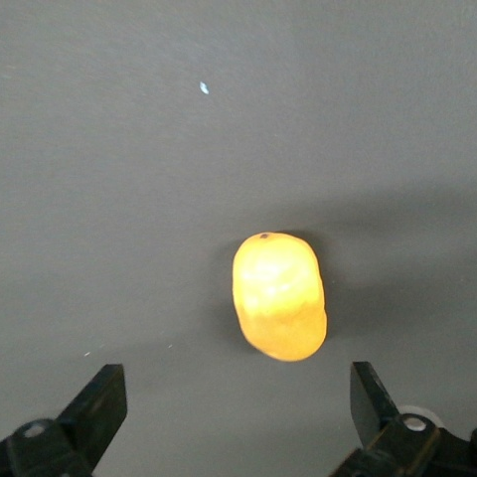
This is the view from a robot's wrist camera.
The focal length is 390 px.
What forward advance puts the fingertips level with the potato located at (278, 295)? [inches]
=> Something like 2.8 inches.
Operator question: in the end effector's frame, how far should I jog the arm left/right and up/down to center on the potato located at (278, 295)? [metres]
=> The gripper should go 0.019 metres right and 0.024 metres up.
